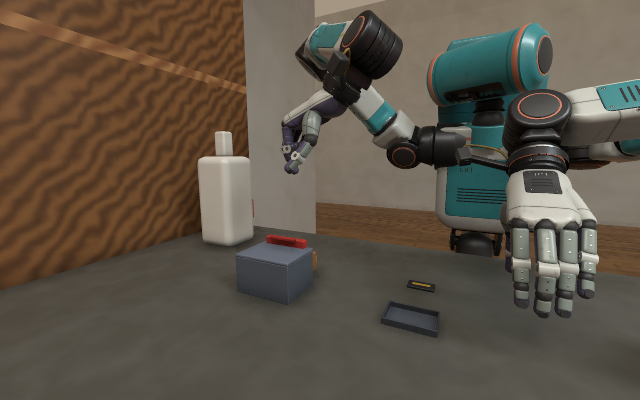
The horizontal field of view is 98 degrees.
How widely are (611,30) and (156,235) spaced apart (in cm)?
548.3

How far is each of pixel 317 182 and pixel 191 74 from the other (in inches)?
195.49

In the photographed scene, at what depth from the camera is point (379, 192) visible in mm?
5189

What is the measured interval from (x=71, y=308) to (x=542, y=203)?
63.7 centimetres

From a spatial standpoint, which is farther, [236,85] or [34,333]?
[236,85]

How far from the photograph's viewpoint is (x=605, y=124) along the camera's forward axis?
1.139 ft

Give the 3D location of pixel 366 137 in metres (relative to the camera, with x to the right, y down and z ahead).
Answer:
(0.850, -1.143, 5.153)

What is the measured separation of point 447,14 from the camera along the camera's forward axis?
4331 millimetres

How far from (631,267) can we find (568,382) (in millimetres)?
3223

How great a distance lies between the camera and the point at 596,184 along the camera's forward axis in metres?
3.840

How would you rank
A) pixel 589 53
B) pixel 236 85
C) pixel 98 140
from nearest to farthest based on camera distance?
pixel 98 140 → pixel 236 85 → pixel 589 53

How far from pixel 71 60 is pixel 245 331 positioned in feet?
1.972

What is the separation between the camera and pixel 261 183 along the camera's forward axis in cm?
233.4

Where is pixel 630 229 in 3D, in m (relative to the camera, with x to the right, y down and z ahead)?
(3.985, 0.379, 3.618)

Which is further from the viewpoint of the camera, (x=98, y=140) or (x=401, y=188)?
(x=401, y=188)

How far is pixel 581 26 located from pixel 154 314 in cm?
548.8

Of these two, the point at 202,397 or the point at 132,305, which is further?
the point at 132,305

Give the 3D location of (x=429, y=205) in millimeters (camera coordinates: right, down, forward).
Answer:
(1878, 94, 4834)

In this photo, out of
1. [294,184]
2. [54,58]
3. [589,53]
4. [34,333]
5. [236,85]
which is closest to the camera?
[34,333]

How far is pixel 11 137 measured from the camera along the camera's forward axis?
47.2cm

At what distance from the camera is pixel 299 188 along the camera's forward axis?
2897 mm

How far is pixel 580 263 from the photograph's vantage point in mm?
280

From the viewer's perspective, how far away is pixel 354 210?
492.0 centimetres
